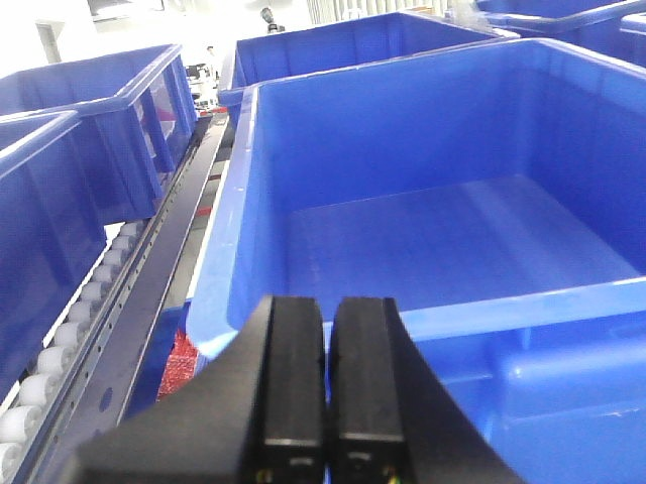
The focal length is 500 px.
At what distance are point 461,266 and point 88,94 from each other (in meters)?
0.756

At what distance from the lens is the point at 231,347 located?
95 mm

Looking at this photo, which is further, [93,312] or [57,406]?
[93,312]

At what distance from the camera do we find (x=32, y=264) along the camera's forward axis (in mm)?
465

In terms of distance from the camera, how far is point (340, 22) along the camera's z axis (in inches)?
38.44

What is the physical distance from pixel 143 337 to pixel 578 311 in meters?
0.353

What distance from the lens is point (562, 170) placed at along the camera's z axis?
0.515 m

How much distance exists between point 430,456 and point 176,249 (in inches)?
20.10

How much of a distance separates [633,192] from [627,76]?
0.094 metres

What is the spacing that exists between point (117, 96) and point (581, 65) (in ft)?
1.630

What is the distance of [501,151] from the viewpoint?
591 mm

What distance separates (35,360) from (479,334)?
0.423m

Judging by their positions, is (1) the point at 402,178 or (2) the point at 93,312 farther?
(1) the point at 402,178

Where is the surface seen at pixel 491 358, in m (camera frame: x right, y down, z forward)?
(0.067, 0.052, 0.187)

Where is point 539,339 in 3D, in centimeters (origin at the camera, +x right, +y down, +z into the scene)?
(8.3, 4.4, 18.2)

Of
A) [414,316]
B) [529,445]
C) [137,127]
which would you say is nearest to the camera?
[414,316]

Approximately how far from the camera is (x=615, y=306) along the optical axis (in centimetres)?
17.4

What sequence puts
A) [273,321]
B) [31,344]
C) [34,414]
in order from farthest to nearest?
[31,344]
[34,414]
[273,321]

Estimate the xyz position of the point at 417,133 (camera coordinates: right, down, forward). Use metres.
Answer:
(0.122, -0.100, 0.579)

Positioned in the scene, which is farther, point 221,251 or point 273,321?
point 221,251

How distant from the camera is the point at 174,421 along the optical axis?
0.069 meters

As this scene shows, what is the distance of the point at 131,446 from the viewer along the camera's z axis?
2.41 inches

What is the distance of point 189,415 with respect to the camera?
0.071 metres
